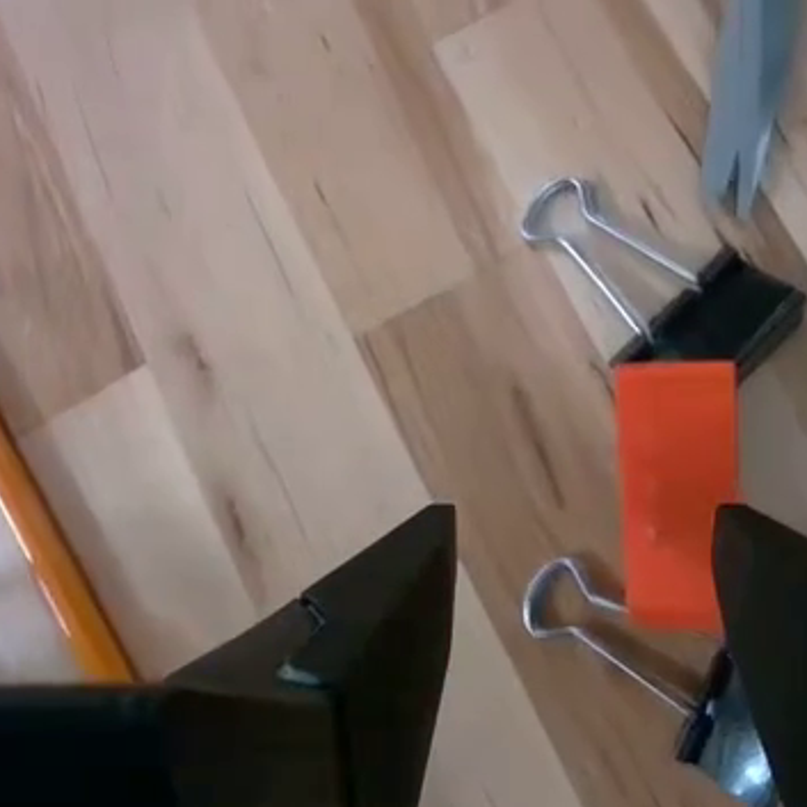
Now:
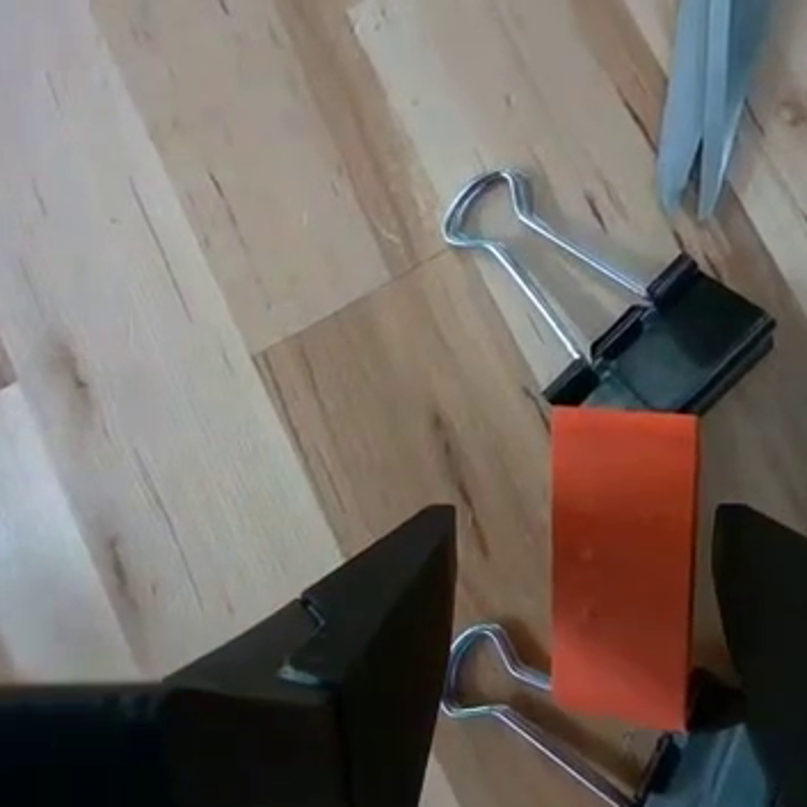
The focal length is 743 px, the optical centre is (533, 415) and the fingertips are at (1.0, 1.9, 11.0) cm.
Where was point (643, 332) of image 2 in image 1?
[692, 312]
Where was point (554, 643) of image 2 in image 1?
[623, 568]
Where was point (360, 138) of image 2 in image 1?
[446, 153]
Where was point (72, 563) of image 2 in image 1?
[195, 521]
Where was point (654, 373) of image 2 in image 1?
[703, 344]
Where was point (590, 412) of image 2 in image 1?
[648, 366]
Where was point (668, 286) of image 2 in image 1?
[715, 274]
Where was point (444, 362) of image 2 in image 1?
[521, 341]
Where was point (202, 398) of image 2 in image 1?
[310, 377]
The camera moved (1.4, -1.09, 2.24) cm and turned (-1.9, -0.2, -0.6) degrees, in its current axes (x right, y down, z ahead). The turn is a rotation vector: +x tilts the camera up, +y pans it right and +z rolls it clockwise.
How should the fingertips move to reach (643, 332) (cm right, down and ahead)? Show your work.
In image 1: (692, 312)
Lens distortion: small
With the camera's turn undone = (692, 312) rotated by (1.9, 0.2, 0.6) degrees = (697, 288)
Parallax in x = 697 - 643 = 54 px
Pixels from centre = 697 - 533 = 164 px
Depth = (focal length · move right - pixels from centre · move ahead) / parallax = (743 · 1.4 - 164 · 2.24) / 54 = (1040.2 - 367.36) / 54 = 672.84 / 54 = 12.5 cm
Right of the camera = (x - centre x) · depth / focal length = (643 - 533) · 12.5 / 743 = 1.9 cm
Down from the camera = (y - centre y) · depth / focal length = (332 - 415) · 12.5 / 743 = -1.4 cm
From the fingertips = (right, down, depth) - fingertips = (1.9, -1.4, 12.5) - (1.0, 1.9, 11.0) = (0.9, -3.3, 1.5) cm
Between the fingers? no
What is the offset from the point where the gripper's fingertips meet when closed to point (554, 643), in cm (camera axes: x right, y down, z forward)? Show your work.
In image 1: (623, 568)
Lens distortion: small
With the camera's turn undone = (623, 568) rotated by (1.9, 0.2, 0.6) degrees = (624, 543)
Parallax in y = 543 - 643 = -100 px
Pixels from centre = 543 - 415 = 128 px
Depth = (focal length · move down - pixels from centre · move ahead) / parallax = (743 · (-1.09) - 128 · 2.24) / (-100) = (-809.87 - 286.72) / (-100) = -1096.59 / (-100) = 11.0 cm
Right of the camera = (x - centre x) · depth / focal length = (554 - 533) · 11.0 / 743 = 0.3 cm
Down from the camera = (y - centre y) · depth / focal length = (643 - 415) · 11.0 / 743 = 3.4 cm
From the fingertips = (right, down, depth) - fingertips = (0.3, 3.4, 11.0) - (1.0, 1.9, 11.0) = (-0.7, 1.5, 0.0) cm
Between the fingers? maybe
